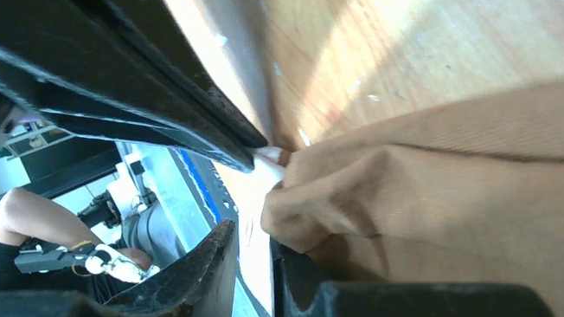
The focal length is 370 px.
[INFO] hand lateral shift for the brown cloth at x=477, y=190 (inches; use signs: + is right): 2
